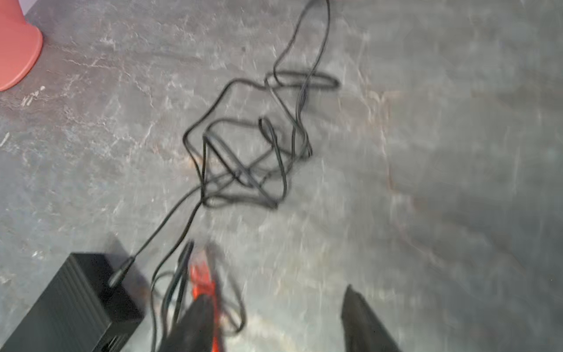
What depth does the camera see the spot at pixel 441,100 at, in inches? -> Approximately 7.6 in
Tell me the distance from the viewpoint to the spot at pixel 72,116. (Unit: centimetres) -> Approximately 31.2 cm
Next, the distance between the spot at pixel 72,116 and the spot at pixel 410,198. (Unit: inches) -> Approximately 13.3 in
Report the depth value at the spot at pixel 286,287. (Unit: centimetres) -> Approximately 19.5 cm
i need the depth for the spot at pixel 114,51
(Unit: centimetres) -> Approximately 31.9 cm
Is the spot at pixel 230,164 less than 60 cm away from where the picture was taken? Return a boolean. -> True
